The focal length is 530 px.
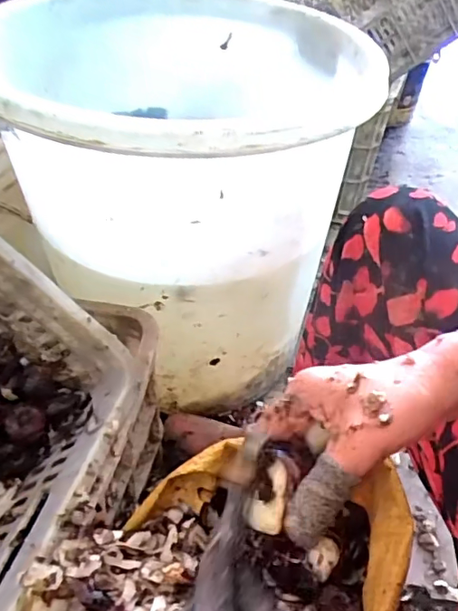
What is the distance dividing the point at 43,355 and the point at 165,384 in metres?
0.235

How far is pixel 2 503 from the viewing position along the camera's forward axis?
50.4 centimetres

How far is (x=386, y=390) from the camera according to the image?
284 millimetres

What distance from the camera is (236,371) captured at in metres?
0.759

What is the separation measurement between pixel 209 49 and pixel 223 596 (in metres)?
0.799

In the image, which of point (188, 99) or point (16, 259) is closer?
point (16, 259)

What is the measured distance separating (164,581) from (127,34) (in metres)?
0.744

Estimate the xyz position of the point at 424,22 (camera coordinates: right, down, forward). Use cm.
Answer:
(38.4, -55.7, 103.2)

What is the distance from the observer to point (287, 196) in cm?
56.2

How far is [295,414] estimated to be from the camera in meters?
0.304

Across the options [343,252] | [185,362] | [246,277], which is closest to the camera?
[343,252]

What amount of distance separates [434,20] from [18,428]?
1021 mm

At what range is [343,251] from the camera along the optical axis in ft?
1.562

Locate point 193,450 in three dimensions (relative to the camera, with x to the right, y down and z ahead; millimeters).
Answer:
(-48, 199, 737)

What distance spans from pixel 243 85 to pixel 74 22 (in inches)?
10.34

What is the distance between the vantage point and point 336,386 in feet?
0.979

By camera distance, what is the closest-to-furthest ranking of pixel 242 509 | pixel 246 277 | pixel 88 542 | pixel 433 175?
pixel 242 509, pixel 88 542, pixel 246 277, pixel 433 175

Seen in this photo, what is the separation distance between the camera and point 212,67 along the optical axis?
0.873m

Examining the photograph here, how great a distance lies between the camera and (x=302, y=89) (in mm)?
775

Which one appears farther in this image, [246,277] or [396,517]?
[246,277]

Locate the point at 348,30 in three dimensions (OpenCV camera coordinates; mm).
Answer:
(160, -369, 713)

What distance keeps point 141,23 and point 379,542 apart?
0.761 m

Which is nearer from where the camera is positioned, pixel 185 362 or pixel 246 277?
pixel 246 277
